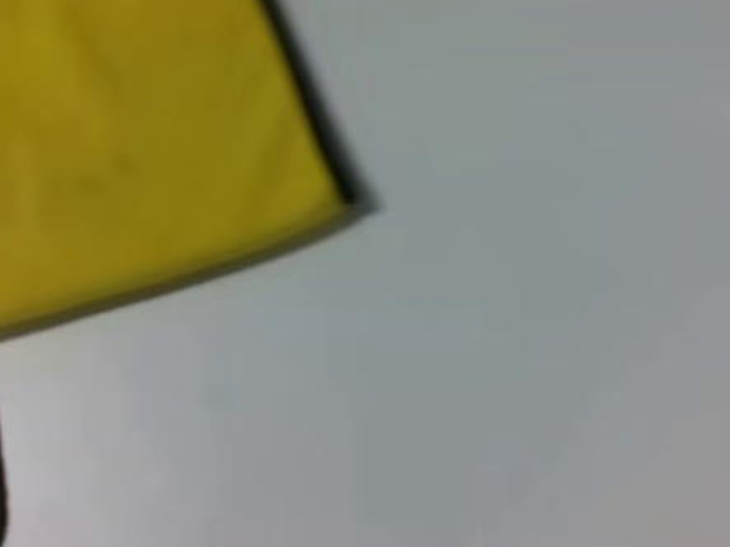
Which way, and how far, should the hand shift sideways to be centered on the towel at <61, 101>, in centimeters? left by 15.0
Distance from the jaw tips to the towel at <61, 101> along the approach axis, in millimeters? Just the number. 383
